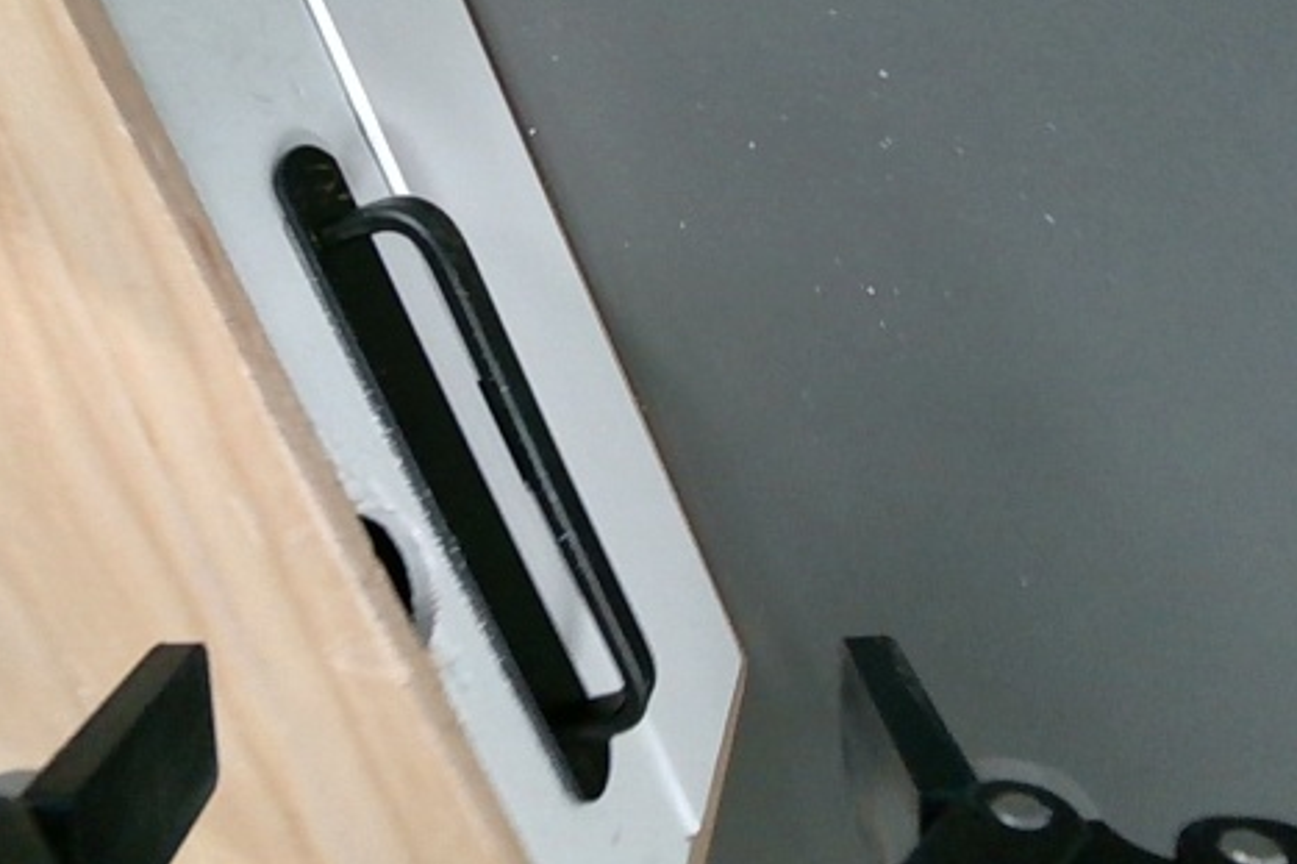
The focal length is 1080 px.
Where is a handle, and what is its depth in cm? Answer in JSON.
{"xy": [340, 229], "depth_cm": 27.6}
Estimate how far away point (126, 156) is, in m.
0.229
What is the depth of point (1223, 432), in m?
0.395
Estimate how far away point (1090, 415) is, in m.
0.405
